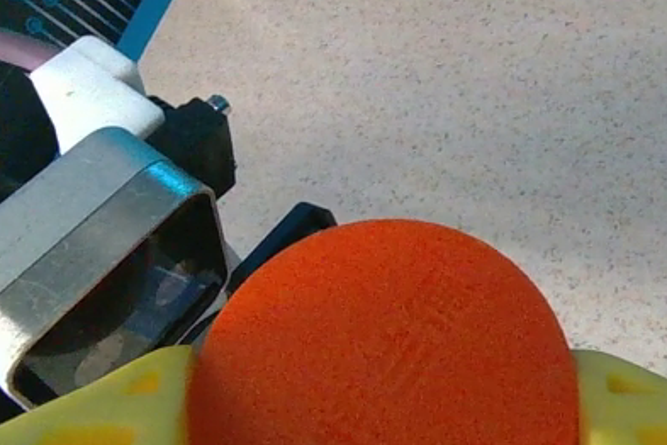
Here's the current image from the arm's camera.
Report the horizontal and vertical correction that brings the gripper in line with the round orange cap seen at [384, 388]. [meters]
I'd say 0.001 m to the left and 0.014 m up.
